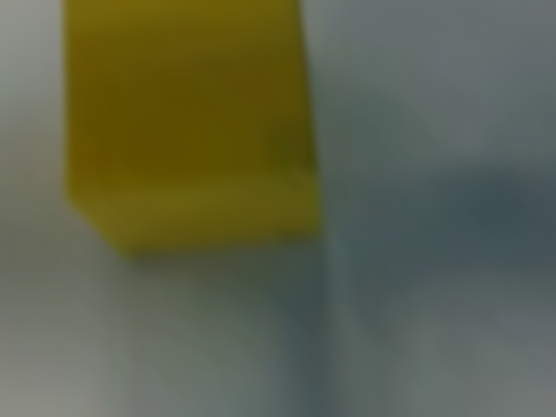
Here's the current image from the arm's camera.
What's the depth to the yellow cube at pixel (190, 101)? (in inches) 4.9 inches
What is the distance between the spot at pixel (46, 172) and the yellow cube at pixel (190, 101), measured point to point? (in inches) 2.2 inches
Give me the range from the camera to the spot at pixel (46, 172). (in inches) 6.4 inches
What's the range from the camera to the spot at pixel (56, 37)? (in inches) 6.9 inches
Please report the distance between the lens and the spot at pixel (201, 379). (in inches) 5.8 inches
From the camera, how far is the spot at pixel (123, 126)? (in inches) 4.8 inches
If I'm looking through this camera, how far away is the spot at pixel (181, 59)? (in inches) 5.0 inches
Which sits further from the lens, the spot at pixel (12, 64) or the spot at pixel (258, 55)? the spot at pixel (12, 64)
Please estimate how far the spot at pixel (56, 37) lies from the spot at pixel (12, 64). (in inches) 0.5 inches
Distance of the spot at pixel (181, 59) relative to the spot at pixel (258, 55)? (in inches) 0.5 inches
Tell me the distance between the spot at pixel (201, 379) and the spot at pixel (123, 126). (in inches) 2.2 inches
